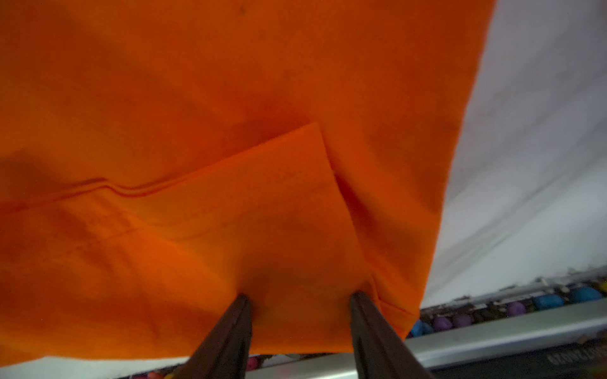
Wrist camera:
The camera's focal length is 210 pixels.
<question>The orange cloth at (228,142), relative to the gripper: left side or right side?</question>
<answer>left</answer>
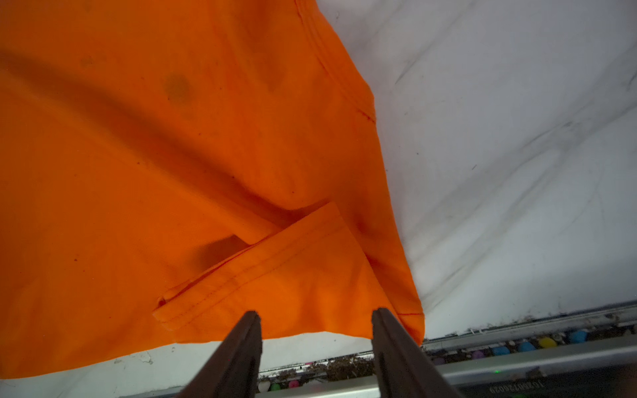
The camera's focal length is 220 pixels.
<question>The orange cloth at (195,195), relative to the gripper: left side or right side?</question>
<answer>left</answer>
